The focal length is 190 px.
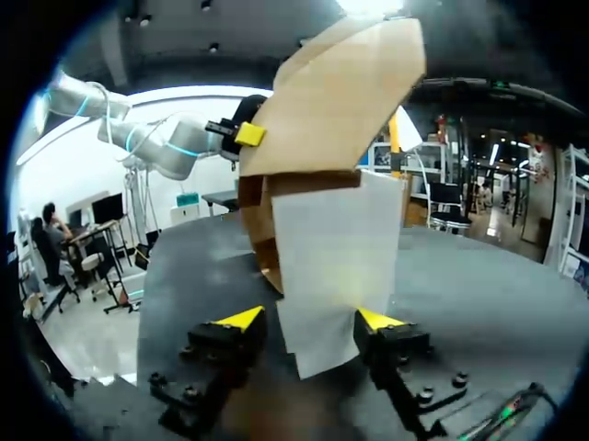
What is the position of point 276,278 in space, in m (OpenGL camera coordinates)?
(-0.044, -0.060, -0.265)

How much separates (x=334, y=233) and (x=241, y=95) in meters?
3.55

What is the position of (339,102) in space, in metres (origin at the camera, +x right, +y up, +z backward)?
(0.019, 0.083, -0.097)

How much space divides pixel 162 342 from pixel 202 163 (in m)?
3.05

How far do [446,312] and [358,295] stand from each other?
0.496ft

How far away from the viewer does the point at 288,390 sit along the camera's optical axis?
0.11 m

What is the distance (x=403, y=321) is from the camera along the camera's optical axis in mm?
171

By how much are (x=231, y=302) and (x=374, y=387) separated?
18.0 centimetres

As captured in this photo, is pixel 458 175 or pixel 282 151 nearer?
pixel 282 151

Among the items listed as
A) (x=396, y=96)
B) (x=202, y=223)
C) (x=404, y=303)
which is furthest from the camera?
(x=202, y=223)

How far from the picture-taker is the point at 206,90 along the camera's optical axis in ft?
6.61

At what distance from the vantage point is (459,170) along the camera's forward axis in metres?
1.65

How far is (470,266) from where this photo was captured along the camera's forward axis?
0.26m

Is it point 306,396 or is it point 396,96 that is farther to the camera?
point 306,396

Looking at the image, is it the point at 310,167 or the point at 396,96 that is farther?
the point at 310,167

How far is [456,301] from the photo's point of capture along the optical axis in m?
0.18

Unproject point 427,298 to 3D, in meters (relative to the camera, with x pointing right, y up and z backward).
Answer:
(0.153, -0.079, -0.203)

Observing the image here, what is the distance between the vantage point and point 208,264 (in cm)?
31.0

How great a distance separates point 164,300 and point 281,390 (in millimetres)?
199

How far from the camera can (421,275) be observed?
258 millimetres

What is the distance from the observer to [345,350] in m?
0.13

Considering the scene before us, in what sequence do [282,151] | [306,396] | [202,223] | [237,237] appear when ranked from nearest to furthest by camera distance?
[306,396] < [282,151] < [237,237] < [202,223]

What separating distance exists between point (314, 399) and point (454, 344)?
0.461ft
